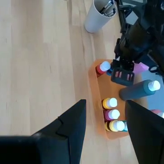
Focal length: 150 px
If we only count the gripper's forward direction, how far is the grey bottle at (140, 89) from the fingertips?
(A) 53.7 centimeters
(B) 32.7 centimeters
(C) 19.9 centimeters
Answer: B
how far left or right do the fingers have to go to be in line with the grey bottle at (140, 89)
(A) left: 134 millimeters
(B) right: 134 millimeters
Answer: B
